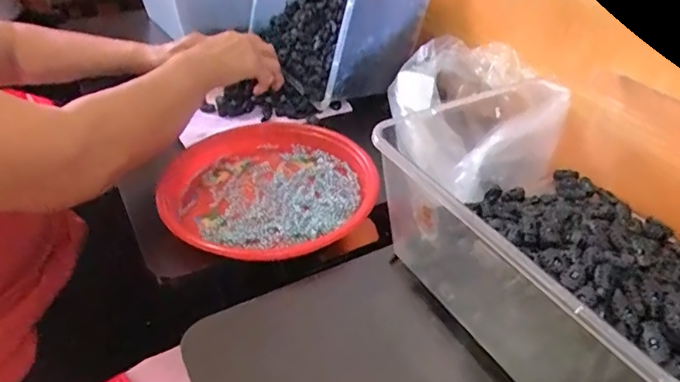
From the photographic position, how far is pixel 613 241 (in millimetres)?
448

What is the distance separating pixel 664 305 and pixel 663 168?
0.728ft

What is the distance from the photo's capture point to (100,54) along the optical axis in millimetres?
830

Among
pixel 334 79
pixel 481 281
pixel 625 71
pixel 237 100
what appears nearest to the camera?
pixel 481 281

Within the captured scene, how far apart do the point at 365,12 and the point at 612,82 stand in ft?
1.05

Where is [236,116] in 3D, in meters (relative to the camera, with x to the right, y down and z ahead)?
(-0.156, -0.113, 0.790)

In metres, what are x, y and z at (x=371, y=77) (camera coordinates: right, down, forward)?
(0.047, -0.170, 0.782)

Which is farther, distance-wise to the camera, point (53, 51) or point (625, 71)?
point (53, 51)

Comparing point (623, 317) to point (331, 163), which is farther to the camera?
point (331, 163)

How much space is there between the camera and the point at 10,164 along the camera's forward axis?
625 mm

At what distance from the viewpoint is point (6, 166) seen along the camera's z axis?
627mm

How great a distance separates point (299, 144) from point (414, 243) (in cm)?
24.6

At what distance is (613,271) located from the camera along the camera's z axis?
0.41 metres

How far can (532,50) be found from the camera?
65.8cm

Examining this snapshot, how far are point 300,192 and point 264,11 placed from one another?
515 mm

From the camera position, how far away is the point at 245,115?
0.78 m

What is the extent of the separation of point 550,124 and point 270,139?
0.35 meters

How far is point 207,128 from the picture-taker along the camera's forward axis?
74.6 centimetres

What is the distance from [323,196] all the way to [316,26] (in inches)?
14.80

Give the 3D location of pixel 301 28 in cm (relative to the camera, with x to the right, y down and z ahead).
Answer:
(-6.5, -27.7, 88.8)

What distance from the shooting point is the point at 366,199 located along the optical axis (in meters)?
0.58

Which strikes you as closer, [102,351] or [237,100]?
[102,351]

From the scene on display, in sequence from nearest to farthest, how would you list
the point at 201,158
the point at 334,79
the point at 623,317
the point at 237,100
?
1. the point at 623,317
2. the point at 201,158
3. the point at 334,79
4. the point at 237,100
